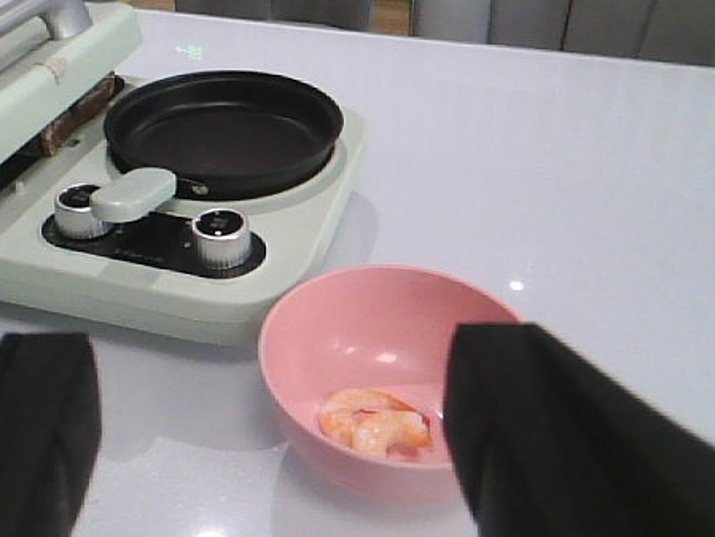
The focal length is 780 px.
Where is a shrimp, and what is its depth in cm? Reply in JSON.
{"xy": [362, 419], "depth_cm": 38.0}
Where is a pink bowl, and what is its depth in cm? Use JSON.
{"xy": [373, 325], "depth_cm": 41.4}
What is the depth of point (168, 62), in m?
0.82
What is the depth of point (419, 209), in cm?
57.5
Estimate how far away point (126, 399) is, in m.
0.42
